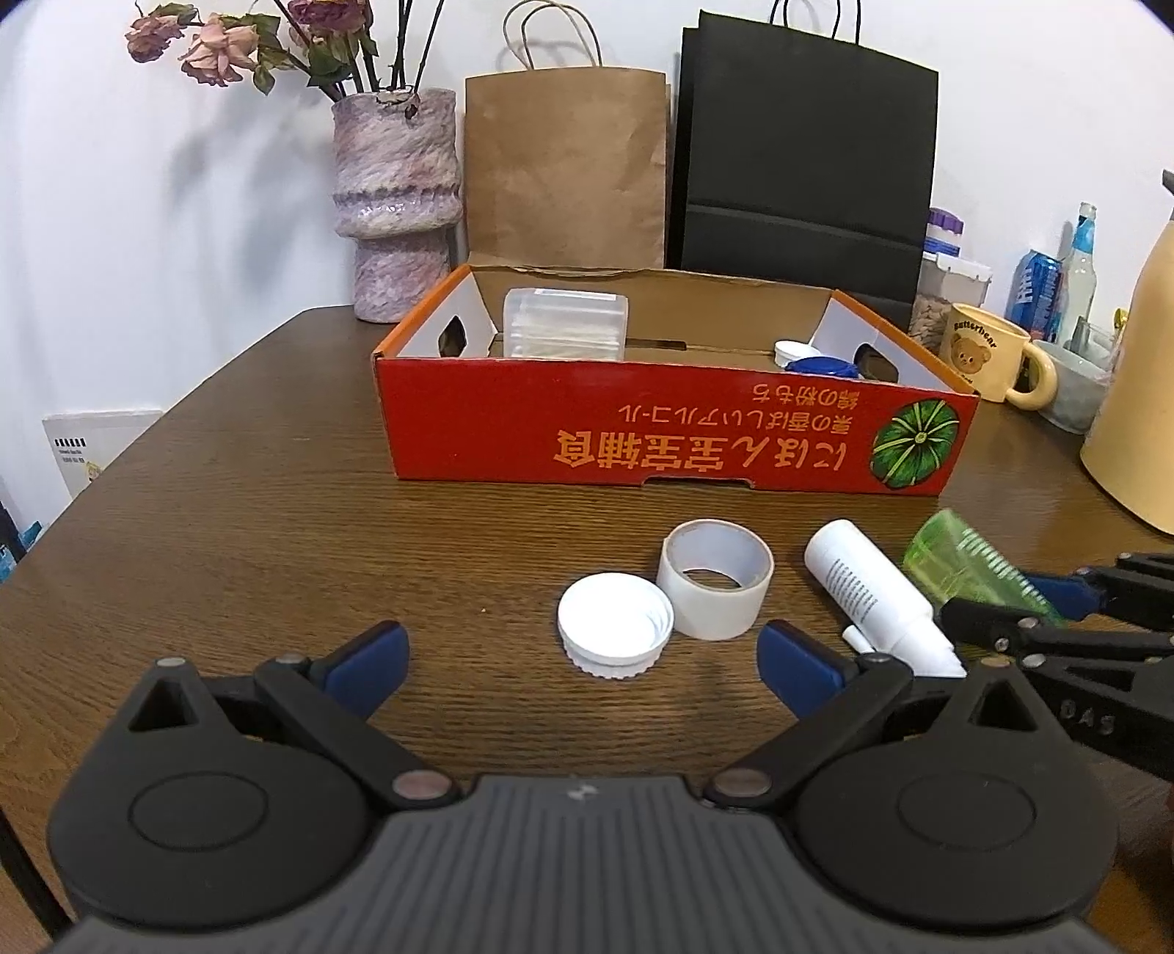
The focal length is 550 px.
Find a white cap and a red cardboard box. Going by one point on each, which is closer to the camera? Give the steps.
White cap: pixel (615, 624), depth ≈ 18.8 cm
Red cardboard box: pixel (661, 441), depth ≈ 26.9 cm
Compare the depths: 18.8 < 26.9
Answer: white cap
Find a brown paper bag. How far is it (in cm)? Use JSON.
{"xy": [566, 169], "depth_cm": 47.3}
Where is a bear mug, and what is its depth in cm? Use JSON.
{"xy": [987, 357], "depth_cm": 42.2}
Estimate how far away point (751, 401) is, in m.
0.255
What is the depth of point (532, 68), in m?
0.456
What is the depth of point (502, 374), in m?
0.247
